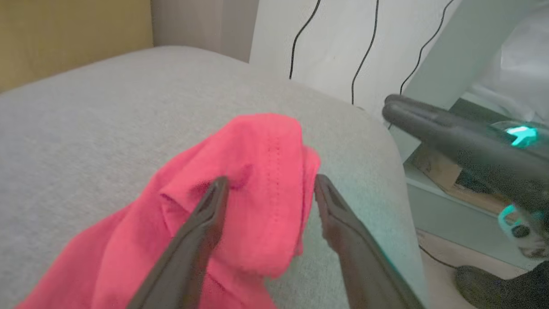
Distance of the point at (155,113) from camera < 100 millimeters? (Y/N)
N.

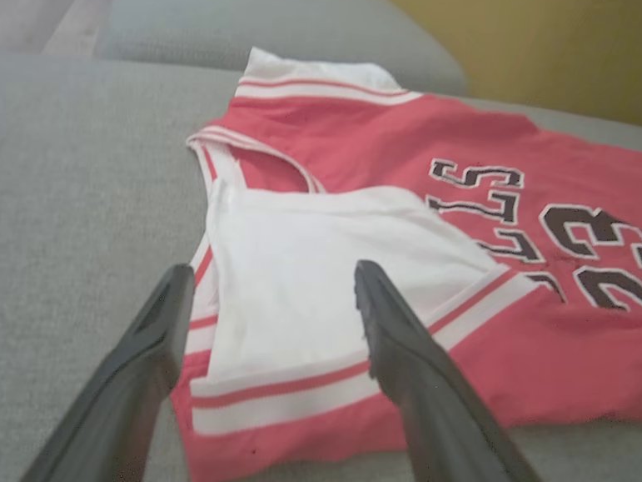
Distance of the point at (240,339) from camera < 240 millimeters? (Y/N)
Y.

